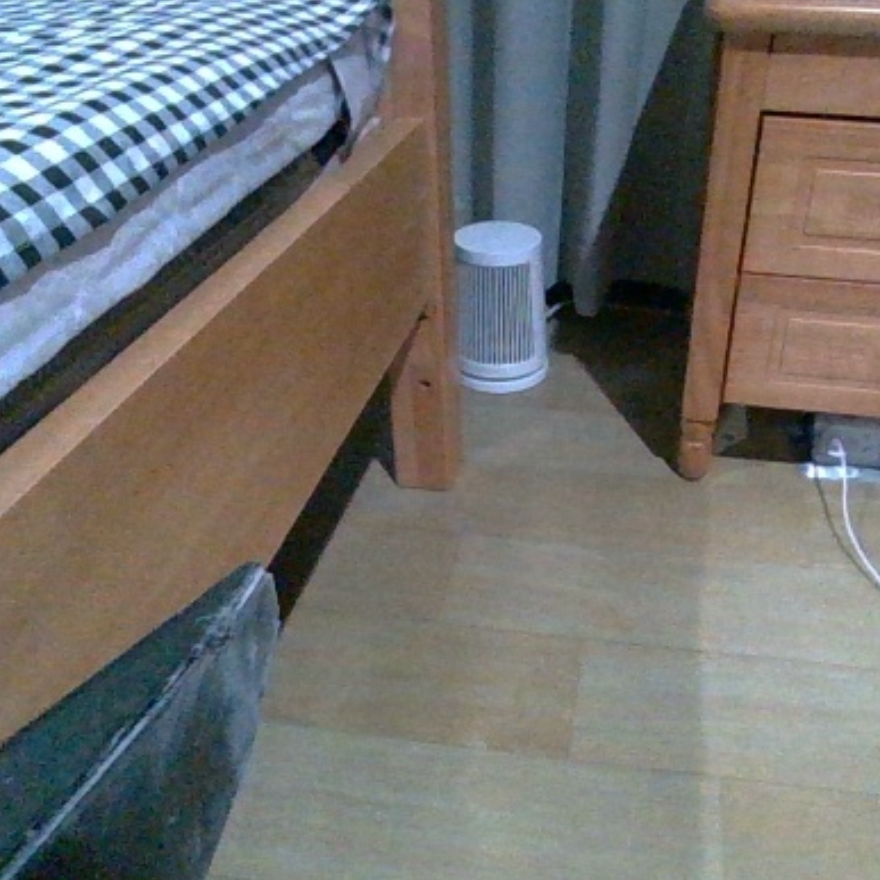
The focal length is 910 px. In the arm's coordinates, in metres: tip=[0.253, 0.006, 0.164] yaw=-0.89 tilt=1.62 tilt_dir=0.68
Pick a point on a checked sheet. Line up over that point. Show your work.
Checked sheet: pixel (30, 108)
Where the gripper would land: below the picture
Offset right in the picture ≈ -0.222 m
Offset up in the picture ≈ 0.304 m
Picture right, in the arm's axes = (cos(yaw), sin(yaw)) = (cos(-0.89), sin(-0.89)) = (0.629, -0.777)
Picture up, in the arm's axes = (-sin(yaw), cos(yaw)) = (0.777, 0.629)
Move = offset right · picture right + offset up · picture up = -0.222 · (0.629, -0.777) + 0.304 · (0.777, 0.629) = (0.097, 0.364) m
New position = tip + move = (0.253, 0.006) + (0.097, 0.364) = (0.350, 0.370) m
Length of the move = √(0.097² + 0.364²) = 0.377 m
Lined up already (within 0.02 m)? 0.377 ≥ 0.02, so no
